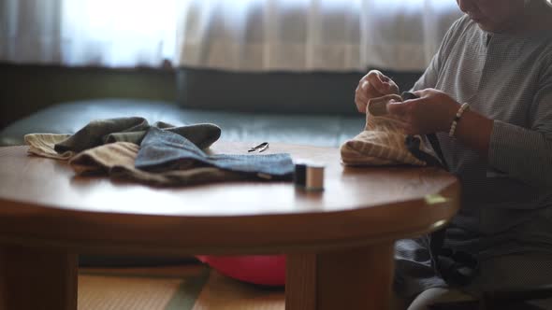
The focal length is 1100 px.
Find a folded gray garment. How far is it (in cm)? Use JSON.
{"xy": [133, 133], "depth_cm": 217.2}
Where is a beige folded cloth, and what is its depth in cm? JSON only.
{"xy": [125, 168], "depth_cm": 195.2}
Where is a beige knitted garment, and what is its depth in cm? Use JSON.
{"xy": [380, 145], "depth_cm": 207.8}
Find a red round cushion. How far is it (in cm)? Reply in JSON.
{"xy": [250, 268], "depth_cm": 291.0}
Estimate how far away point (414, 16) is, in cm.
367.9
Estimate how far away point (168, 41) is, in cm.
386.7
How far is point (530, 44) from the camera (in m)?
2.250
